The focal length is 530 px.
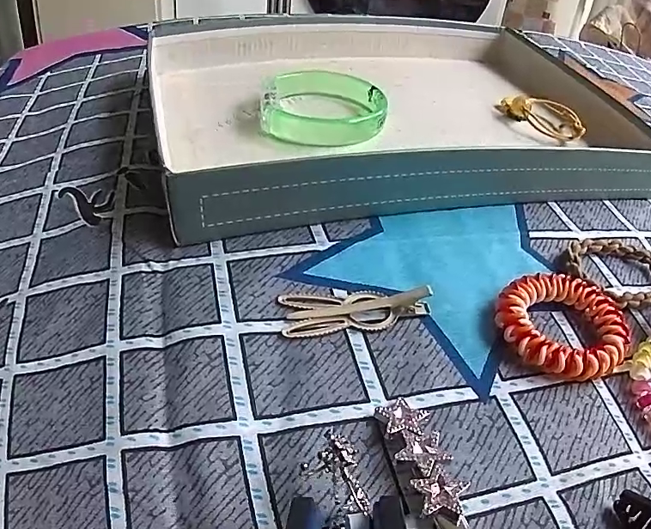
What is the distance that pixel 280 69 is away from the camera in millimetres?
367

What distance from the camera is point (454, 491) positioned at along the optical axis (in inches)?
5.29

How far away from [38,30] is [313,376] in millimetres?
1098

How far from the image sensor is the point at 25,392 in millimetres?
160

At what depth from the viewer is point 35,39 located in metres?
0.929

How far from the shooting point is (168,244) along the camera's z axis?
0.714 ft

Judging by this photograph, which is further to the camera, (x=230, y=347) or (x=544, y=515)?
(x=230, y=347)

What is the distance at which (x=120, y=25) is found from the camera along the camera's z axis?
0.957 m

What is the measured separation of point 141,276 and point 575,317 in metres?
0.177

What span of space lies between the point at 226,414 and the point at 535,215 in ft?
0.604

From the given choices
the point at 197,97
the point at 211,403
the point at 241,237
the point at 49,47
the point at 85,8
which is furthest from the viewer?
the point at 85,8

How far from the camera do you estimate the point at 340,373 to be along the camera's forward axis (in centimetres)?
17.3

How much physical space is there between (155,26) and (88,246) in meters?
0.331

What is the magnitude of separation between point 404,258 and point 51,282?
0.147m

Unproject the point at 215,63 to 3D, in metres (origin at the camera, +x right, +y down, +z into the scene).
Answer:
(-0.080, -0.150, 0.366)

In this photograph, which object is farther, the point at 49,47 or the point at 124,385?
the point at 49,47

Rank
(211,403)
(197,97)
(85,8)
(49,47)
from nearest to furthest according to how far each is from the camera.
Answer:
1. (211,403)
2. (197,97)
3. (49,47)
4. (85,8)

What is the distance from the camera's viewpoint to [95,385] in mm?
164

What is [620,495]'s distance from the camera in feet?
0.442

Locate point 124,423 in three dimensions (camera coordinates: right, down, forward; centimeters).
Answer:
(-6.3, 4.7, 15.2)

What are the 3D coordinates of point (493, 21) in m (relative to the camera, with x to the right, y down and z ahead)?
(0.447, -0.700, 1.322)

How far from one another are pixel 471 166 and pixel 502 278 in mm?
54

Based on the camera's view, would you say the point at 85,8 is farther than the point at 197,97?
Yes
